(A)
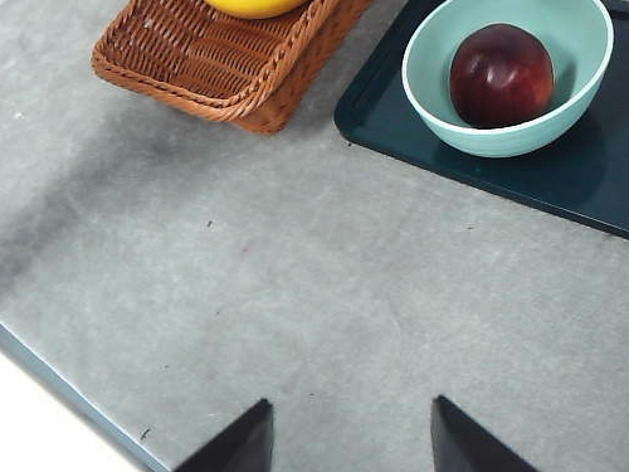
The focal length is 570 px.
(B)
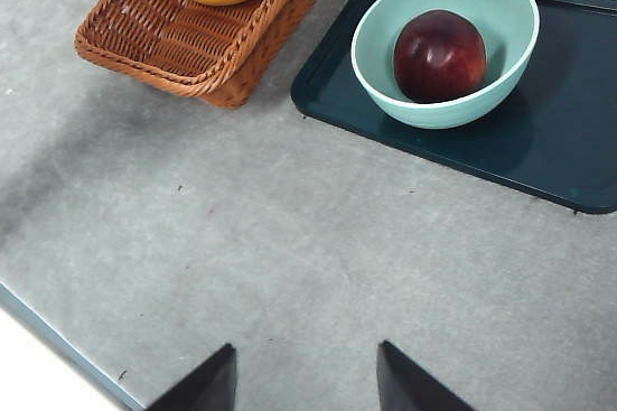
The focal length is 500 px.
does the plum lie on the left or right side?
right
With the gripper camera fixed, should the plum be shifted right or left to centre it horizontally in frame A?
left
